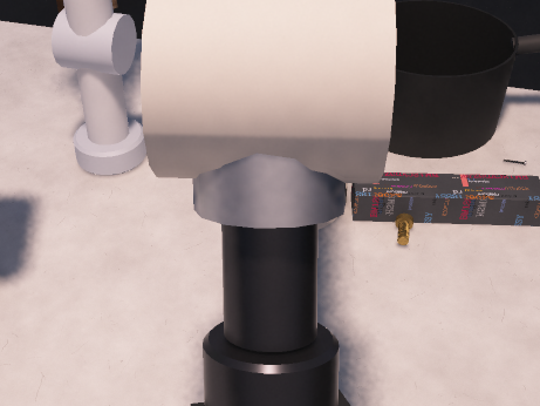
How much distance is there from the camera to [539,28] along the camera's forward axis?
254.9cm

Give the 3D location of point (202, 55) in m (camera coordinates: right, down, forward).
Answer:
(-0.031, -0.068, 0.346)

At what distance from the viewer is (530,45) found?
36.66 inches

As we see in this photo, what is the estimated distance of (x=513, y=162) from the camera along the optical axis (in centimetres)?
93.3

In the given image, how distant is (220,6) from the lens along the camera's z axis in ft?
1.155

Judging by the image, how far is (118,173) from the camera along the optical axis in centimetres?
90.7

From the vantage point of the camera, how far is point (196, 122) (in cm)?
35.4

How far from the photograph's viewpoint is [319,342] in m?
0.427

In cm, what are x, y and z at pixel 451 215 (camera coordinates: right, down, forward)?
(19.5, 1.3, 84.2)

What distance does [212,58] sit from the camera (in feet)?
1.133

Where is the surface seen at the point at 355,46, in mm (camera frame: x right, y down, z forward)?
(38, -70, 344)

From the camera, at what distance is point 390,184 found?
84.2 centimetres

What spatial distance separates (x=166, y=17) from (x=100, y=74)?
51.1 cm

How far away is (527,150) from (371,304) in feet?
1.096
